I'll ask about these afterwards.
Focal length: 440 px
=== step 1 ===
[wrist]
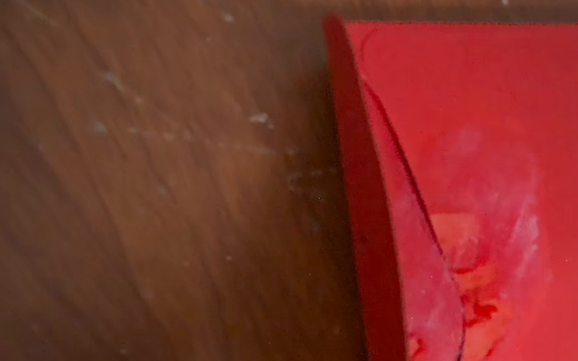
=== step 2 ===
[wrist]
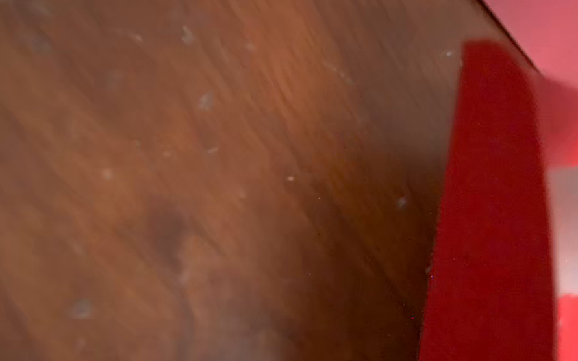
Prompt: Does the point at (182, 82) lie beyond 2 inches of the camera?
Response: Yes

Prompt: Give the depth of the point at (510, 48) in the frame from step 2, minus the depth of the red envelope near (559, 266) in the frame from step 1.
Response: 1.3 inches

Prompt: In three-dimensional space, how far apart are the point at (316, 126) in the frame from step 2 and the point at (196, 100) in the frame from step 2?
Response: 1.0 inches

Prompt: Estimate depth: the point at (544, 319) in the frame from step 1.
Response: 3.6 inches

